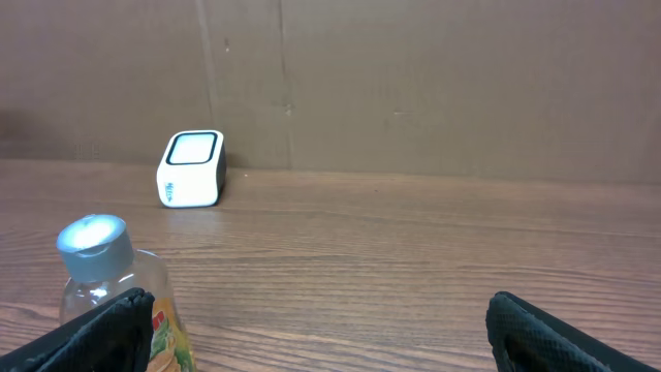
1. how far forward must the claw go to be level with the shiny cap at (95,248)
Around 7.1cm
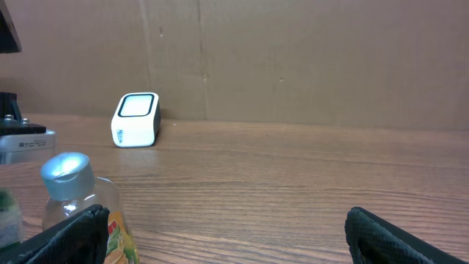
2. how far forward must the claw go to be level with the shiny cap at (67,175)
Around 7.1cm
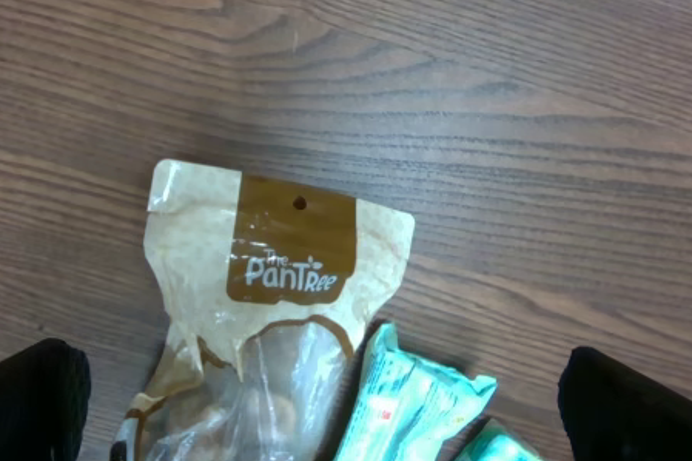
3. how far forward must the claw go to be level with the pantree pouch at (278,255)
Around 14.3cm
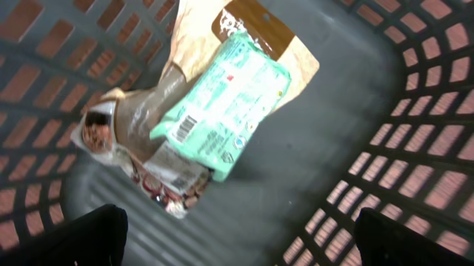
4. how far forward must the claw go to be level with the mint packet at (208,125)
Around 12.1cm
